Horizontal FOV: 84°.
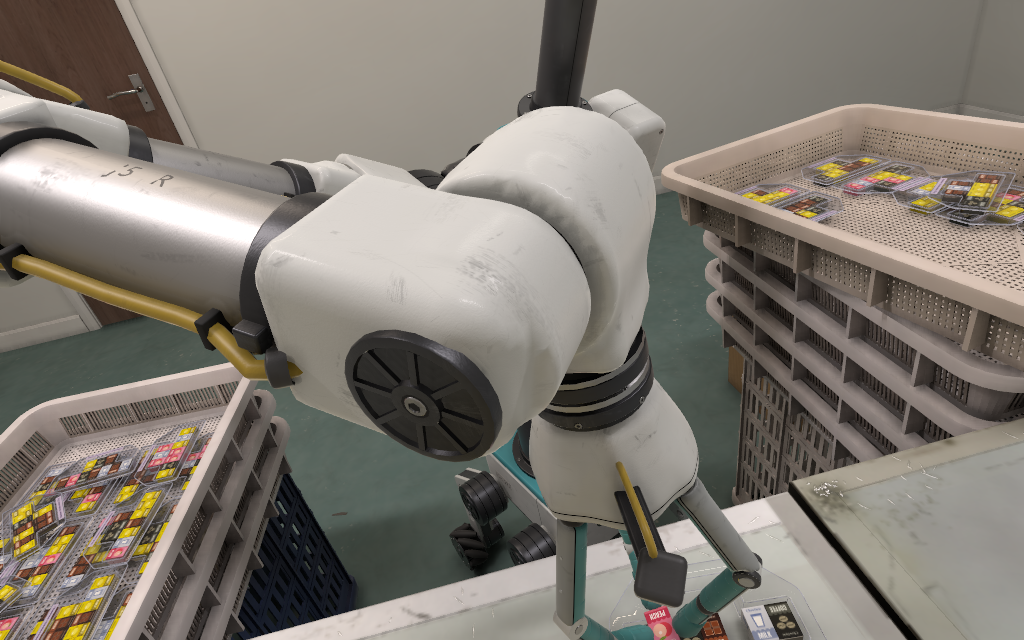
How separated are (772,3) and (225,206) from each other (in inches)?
126.39

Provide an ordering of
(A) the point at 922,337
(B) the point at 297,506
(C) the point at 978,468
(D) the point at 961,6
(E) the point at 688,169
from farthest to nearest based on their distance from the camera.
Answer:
(D) the point at 961,6 → (B) the point at 297,506 → (E) the point at 688,169 → (A) the point at 922,337 → (C) the point at 978,468

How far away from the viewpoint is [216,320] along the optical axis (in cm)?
18.4

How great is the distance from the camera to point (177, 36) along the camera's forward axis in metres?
2.372

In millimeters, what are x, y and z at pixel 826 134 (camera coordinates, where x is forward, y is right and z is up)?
(1006, 555, 327)

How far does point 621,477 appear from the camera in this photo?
23.9 cm

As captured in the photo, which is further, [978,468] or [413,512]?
[413,512]

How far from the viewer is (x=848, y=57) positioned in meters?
2.904

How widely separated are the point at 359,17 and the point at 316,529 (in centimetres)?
214.7

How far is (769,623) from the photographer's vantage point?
400mm

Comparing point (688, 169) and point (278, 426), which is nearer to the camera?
point (688, 169)

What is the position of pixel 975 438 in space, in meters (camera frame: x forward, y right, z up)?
(0.512, 0.416, -0.106)

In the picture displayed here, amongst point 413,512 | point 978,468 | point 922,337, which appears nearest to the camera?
point 978,468

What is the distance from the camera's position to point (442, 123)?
272.4cm

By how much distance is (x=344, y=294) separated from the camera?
14.8 centimetres

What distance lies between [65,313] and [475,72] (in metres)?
2.365

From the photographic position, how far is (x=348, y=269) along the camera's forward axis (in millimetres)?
149

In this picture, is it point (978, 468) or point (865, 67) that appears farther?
point (865, 67)

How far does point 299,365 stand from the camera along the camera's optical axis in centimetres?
17.3

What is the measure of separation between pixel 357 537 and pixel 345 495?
0.167 metres

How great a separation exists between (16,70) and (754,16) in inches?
121.45

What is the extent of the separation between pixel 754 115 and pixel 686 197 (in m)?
2.461

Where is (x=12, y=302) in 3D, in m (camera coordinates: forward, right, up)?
(2.794, -2.448, 0.086)
